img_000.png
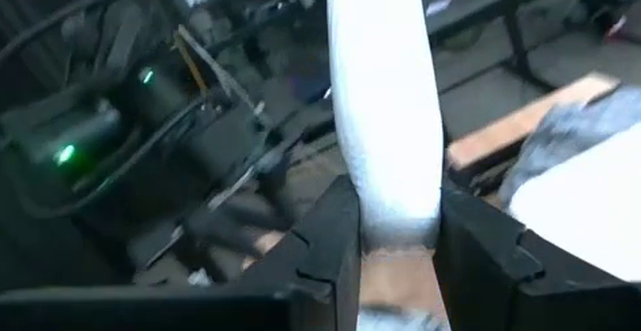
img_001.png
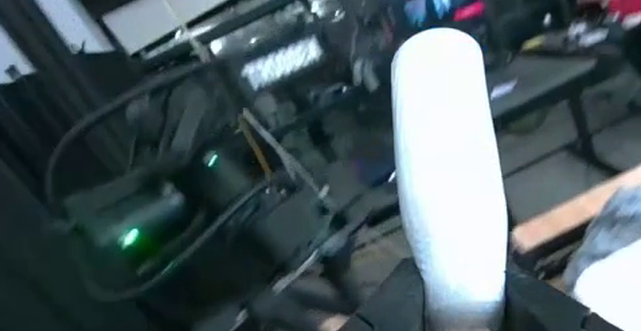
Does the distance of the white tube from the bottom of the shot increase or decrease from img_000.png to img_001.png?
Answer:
Decrease
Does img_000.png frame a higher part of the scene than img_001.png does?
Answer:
No
